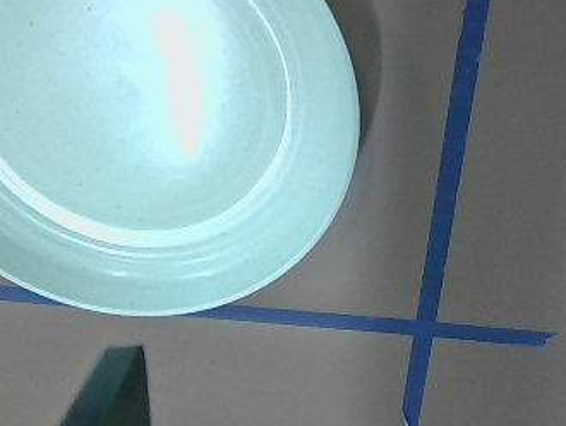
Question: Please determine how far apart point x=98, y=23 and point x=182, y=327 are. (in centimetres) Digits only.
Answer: 16.1

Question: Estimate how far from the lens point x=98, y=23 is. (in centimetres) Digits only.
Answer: 31.7

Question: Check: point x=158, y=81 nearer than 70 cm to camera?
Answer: yes

